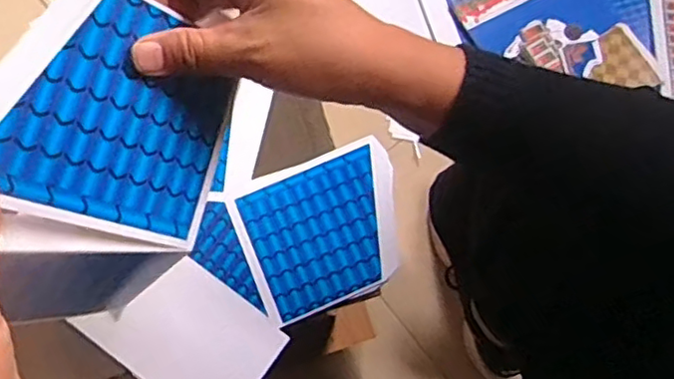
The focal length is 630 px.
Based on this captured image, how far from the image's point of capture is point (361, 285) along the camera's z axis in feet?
1.66

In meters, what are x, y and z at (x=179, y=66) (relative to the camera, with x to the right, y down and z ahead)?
(-0.077, -0.060, 0.309)

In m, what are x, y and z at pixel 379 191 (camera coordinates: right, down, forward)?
(0.035, 0.002, 0.524)

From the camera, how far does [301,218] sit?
0.52m

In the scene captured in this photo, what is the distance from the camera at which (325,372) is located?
821mm

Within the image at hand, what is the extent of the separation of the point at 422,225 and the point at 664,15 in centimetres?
46.6

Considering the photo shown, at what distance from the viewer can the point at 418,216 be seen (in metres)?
0.82

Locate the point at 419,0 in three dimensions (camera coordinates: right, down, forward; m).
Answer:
(0.119, -0.274, 0.916)

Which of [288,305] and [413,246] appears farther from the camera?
[413,246]

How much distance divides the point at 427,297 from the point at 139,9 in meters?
0.61

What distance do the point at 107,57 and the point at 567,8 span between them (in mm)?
779

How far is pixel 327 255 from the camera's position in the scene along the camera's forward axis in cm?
51.4

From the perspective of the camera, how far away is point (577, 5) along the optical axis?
2.996 ft

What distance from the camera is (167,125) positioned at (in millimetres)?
332

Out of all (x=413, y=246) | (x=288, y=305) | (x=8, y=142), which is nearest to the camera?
(x=8, y=142)

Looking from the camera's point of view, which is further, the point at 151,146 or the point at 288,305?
the point at 288,305

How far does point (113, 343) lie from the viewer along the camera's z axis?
53.6cm

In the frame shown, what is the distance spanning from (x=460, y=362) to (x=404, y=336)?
7.8cm

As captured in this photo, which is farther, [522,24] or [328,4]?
[522,24]

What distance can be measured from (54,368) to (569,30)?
2.519 ft

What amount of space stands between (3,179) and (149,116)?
7.5 cm

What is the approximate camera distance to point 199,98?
13.47 inches

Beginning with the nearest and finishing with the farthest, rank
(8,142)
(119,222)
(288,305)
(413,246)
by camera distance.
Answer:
(8,142) → (119,222) → (288,305) → (413,246)
